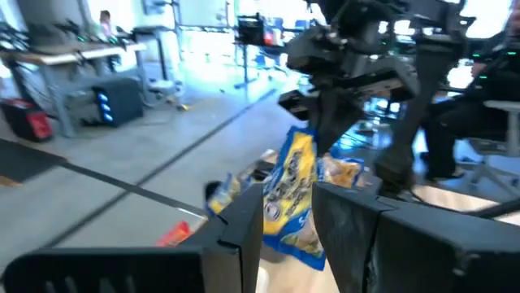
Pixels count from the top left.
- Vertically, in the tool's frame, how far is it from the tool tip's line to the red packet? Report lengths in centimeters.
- down 24.3 centimeters
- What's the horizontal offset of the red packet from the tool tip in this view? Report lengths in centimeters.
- left 15.7 centimeters
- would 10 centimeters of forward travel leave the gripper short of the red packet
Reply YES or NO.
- YES
